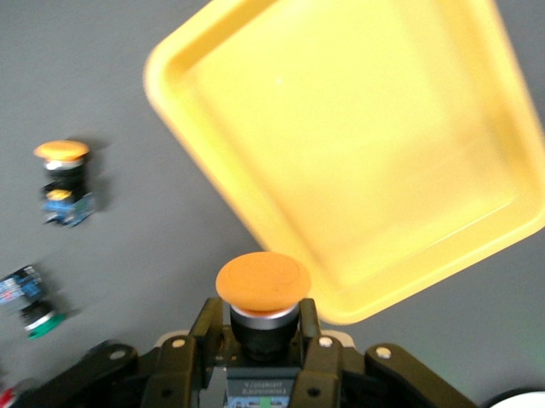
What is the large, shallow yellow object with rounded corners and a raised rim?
A yellow tray

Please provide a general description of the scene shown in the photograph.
A black gripper at the bottom of the view is positioned at an orange-capped component with a dark body. An empty yellow tray lies on a grey surface, and two similar components, one with an orange cap and one with a green end, rest on the left. Parts of a red object and a white round object are visible at the lower edges.

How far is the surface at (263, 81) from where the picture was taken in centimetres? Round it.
Approximately 30 cm.

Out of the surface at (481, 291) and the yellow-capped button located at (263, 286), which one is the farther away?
The surface at (481, 291).

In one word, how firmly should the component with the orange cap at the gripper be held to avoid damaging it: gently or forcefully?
Gently

